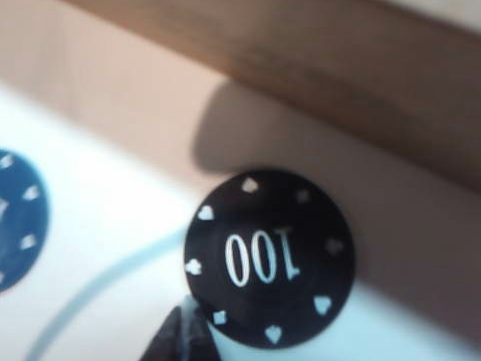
How far apart sideways are the gripper tips and the black chip near [269, 256], and in what direction (cm)?
right: 1.8 cm
fingertips to the black chip near [269, 256], forward component along the gripper's axis only (cm)?
1.1 cm
